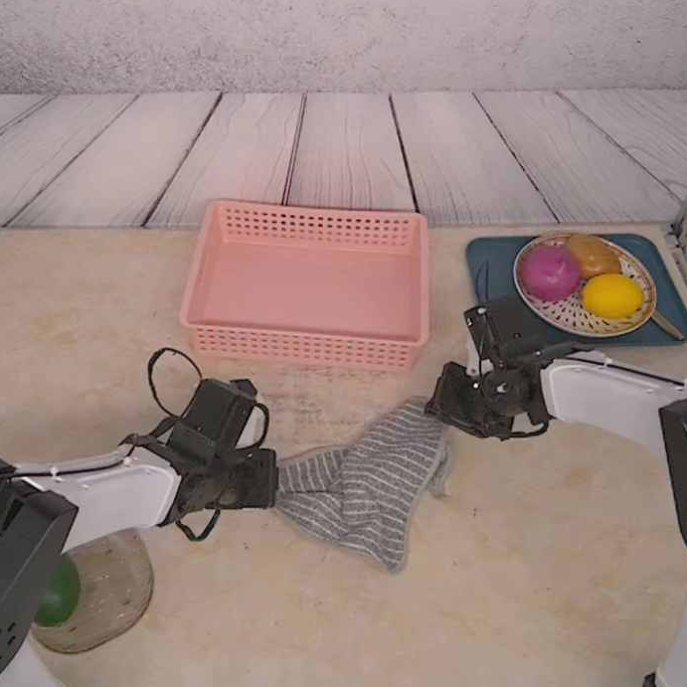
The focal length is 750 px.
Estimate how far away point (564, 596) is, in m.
0.857
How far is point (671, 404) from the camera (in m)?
0.560
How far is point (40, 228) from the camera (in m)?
1.268
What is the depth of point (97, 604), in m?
0.858
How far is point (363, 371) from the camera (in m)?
1.059
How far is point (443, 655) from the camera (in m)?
0.819
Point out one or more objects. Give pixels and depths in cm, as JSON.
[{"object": "teal tray", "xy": [491, 260], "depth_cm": 117.6}, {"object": "yellow lemon", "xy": [607, 295], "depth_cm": 109.3}, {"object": "pink plastic basket", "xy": [346, 271], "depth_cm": 118.0}, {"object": "orange brown fruit", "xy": [594, 256], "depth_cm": 111.5}, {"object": "purple round fruit", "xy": [547, 270], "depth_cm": 108.9}, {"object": "patterned round plate", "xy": [583, 323], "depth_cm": 109.5}]
